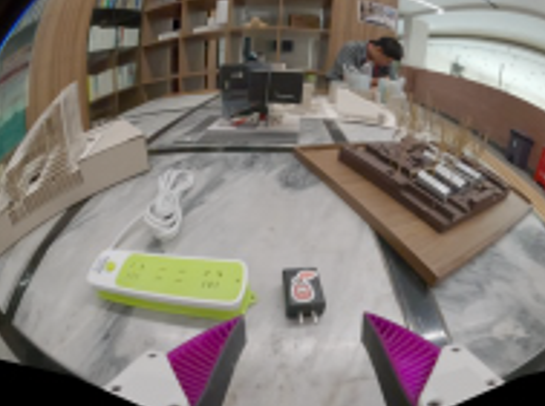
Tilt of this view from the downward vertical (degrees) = 57
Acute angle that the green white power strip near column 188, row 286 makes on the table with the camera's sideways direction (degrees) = 3
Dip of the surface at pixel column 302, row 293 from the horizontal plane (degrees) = 2
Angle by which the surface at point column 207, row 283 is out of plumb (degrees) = 90
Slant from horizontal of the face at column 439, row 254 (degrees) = 1
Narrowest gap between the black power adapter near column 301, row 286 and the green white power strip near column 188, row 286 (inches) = 1.2
